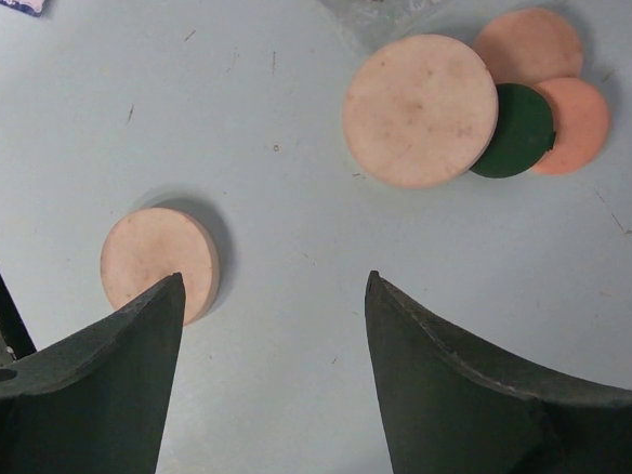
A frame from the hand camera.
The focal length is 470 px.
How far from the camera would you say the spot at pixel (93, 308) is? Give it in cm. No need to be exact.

approximately 34cm

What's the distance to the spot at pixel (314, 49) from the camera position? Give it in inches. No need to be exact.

approximately 12in

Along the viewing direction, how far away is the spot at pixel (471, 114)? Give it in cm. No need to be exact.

approximately 26cm

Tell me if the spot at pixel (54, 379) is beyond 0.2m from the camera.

no

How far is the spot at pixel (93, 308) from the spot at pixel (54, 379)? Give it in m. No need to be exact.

approximately 0.30m

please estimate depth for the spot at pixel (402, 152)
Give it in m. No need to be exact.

approximately 0.28m

